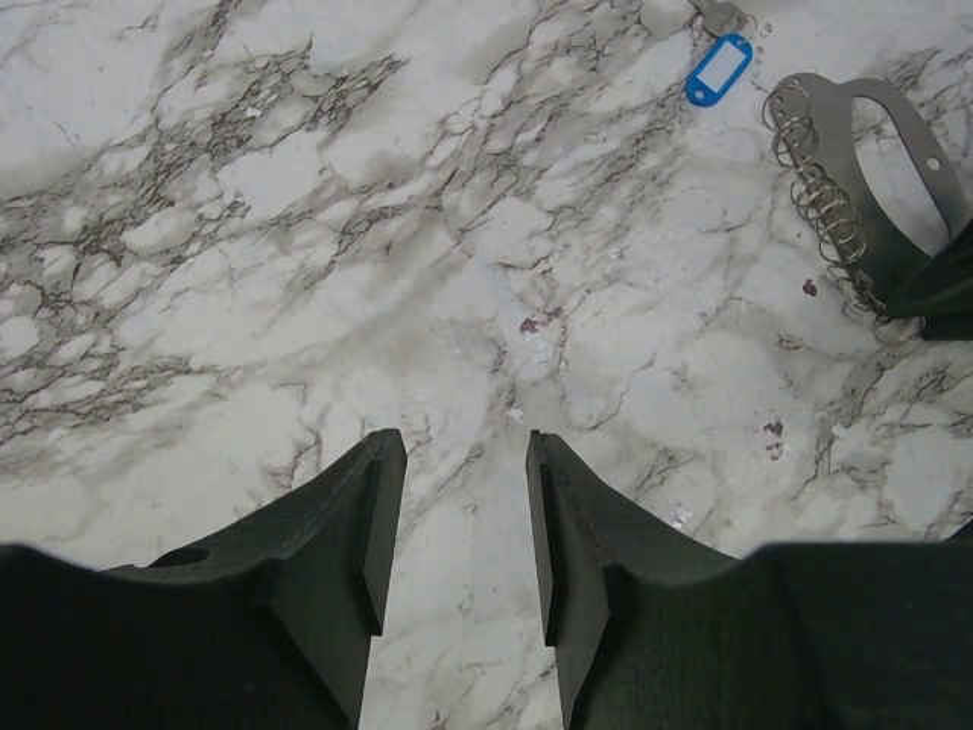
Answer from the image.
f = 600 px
- grip width for the blue tag near (718, 72): 22 millimetres.
- the blue tag near (718, 72) observed depth: 335 millimetres.
